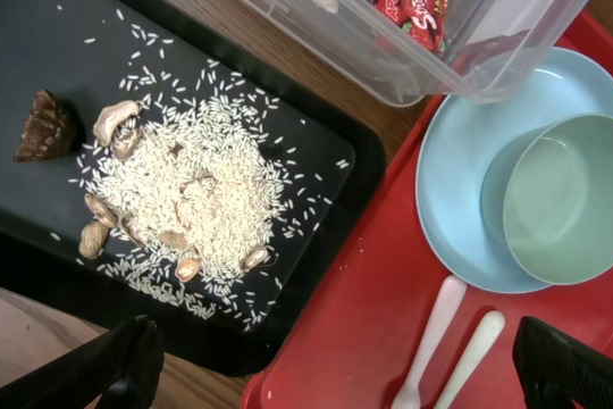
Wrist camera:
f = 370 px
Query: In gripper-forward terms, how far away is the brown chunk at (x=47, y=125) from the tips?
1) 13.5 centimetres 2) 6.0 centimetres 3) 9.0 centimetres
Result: 1
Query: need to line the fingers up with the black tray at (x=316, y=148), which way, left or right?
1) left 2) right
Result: 1
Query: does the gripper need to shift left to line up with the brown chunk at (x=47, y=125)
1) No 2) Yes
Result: 2
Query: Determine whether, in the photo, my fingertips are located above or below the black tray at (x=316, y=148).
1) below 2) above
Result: 1
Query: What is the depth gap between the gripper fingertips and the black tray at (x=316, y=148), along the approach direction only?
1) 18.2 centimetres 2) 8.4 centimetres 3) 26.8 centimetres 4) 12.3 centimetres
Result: 1
